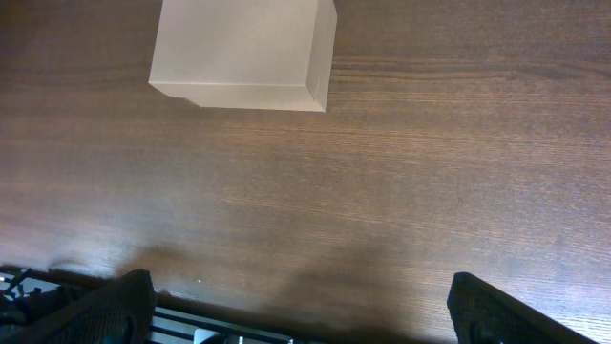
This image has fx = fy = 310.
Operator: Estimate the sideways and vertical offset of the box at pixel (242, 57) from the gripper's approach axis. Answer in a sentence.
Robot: The in-plane displacement from the gripper axis to the box at pixel (242, 57) amounts to 6.6 cm left and 4.4 cm up.
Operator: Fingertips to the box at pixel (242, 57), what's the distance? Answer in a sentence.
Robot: From the fingertips, the distance to the box at pixel (242, 57) comes to 29.1 cm.
